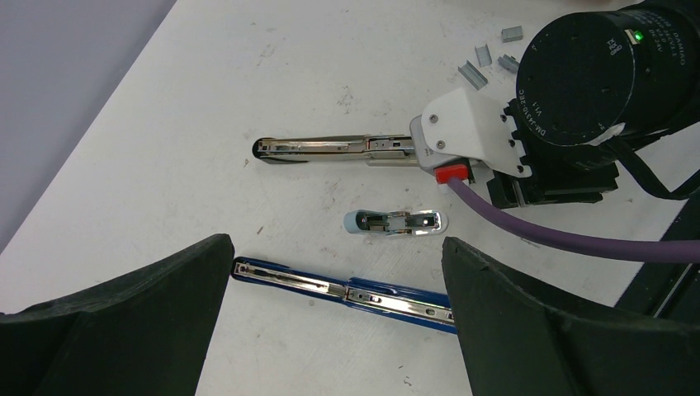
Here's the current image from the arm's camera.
Pixel x=339, y=265 is how far from the camera?
=> From the viewpoint of this photo, pixel x=339, y=265 is 0.406 metres away.
I wonder if pixel x=461, y=150 is further away from the camera than pixel x=580, y=277. Write 1 for yes and 0 for no.
=> 0
distance camera pixel x=579, y=118
=> From the lens, pixel x=579, y=118 is about 0.154 metres away.
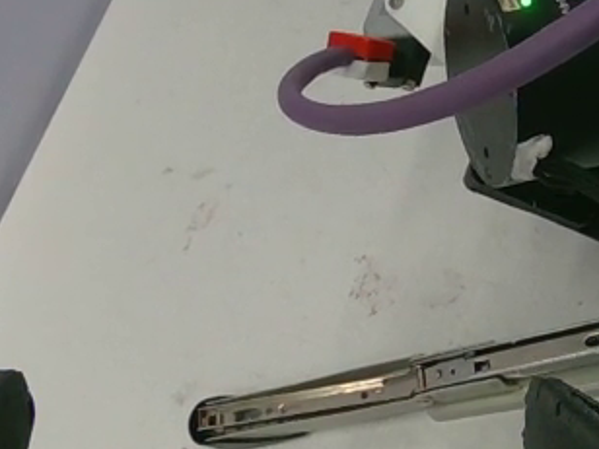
Pixel x=549, y=154 is how far from the camera?
=> From the viewpoint of this photo, pixel x=549, y=154 is 0.225 metres away.
I wonder if pixel x=47, y=294 is further away from the camera than pixel x=553, y=422. Write 1 for yes and 0 for no.
=> 1
distance camera pixel x=539, y=16
=> From the lens, pixel x=539, y=16 is about 0.212 metres away.
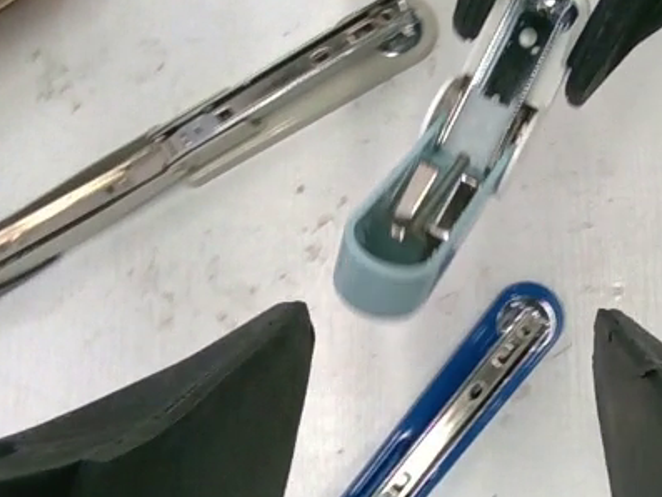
Pixel x=539, y=282 is how far from the camera?
=> From the viewpoint of this photo, pixel x=539, y=282 is 0.361 metres away.
I wonder if pixel x=372, y=452 is further away from the camera than pixel x=229, y=466. Write 1 for yes and 0 for no.
=> 1
distance camera pixel x=601, y=225
=> From the lens, pixel x=601, y=225 is about 0.357 metres away.
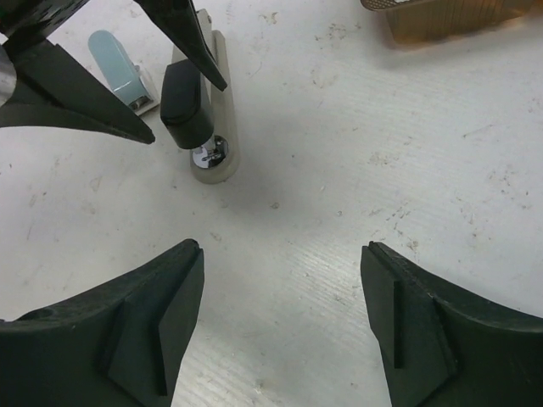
Pixel x=480, y=224 is how far from the camera?
=> From the viewpoint of this photo, pixel x=480, y=224 is 0.205 metres away.
I wonder if pixel x=103, y=32 is further away from the camera than pixel x=96, y=292. Write 1 for yes and 0 for no.
=> 1
distance camera pixel x=343, y=137
=> From the lens, pixel x=343, y=137 is about 0.256 metres away.
